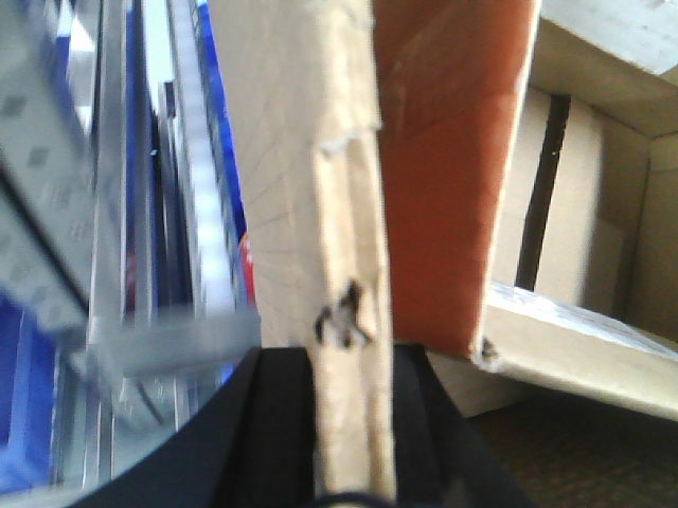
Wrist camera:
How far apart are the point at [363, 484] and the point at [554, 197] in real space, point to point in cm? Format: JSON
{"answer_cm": 30.2}

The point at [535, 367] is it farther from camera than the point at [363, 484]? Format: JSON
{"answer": true}

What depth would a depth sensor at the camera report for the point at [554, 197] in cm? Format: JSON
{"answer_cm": 33.5}

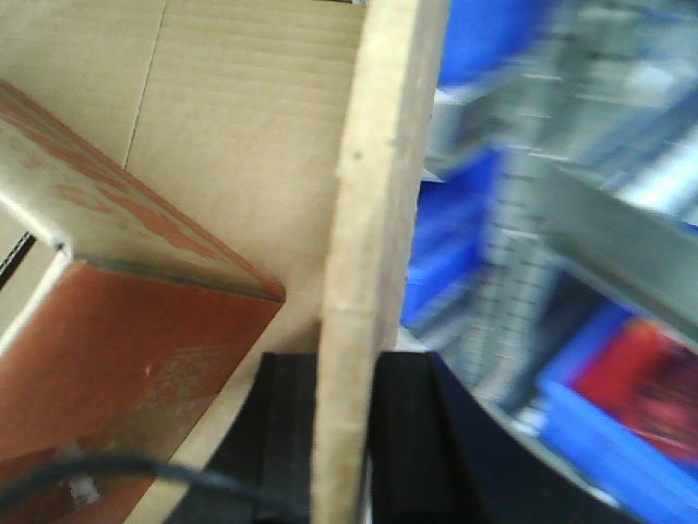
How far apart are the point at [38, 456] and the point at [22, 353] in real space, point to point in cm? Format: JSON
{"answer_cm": 8.2}

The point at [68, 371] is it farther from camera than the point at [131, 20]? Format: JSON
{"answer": false}

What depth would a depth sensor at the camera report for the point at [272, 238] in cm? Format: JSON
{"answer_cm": 27.0}

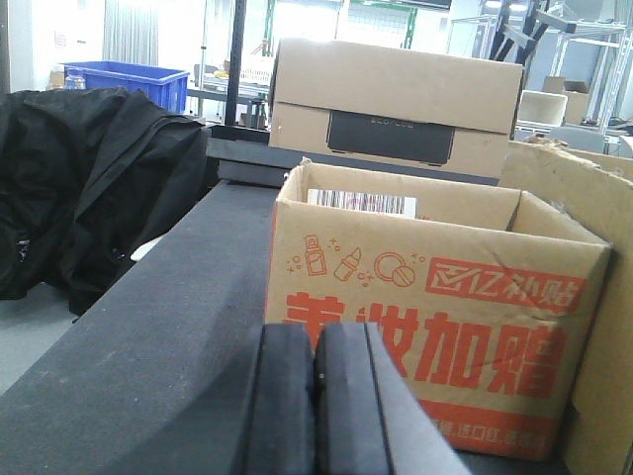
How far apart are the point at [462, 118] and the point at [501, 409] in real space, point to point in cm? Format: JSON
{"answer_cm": 66.7}

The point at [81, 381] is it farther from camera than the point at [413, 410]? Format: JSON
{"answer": true}

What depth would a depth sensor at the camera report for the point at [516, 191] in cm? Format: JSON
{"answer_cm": 42.2}

